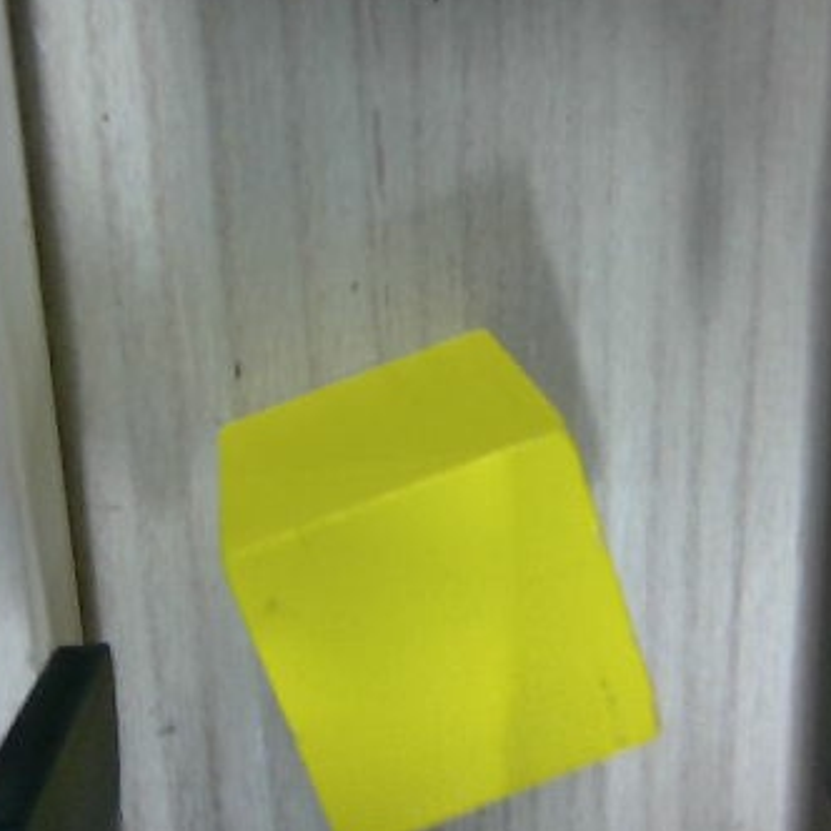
finger-to-block gap: 1.5 centimetres
